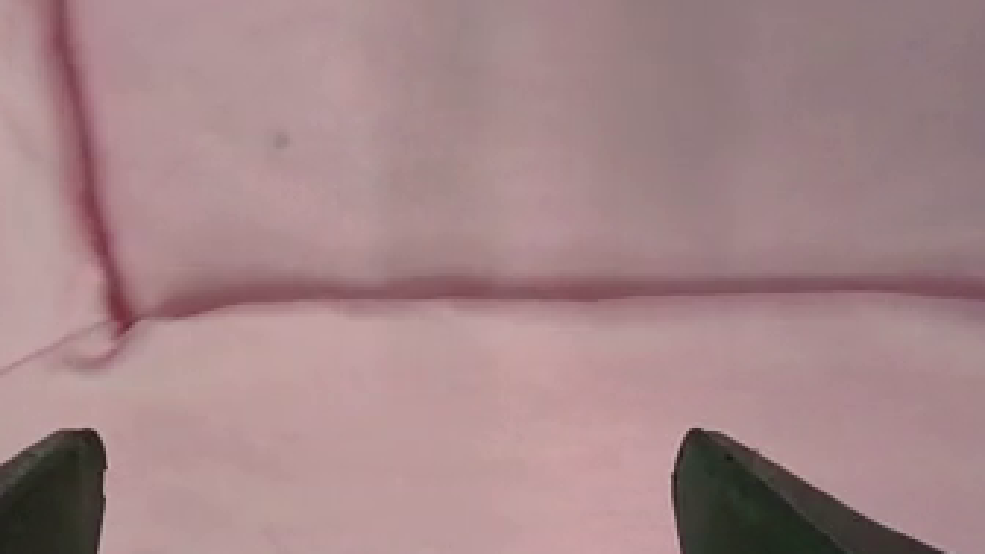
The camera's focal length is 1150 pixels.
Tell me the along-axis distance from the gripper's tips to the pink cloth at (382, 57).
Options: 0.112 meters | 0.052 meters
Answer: 0.112 meters
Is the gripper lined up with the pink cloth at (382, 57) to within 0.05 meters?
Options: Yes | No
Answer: Yes
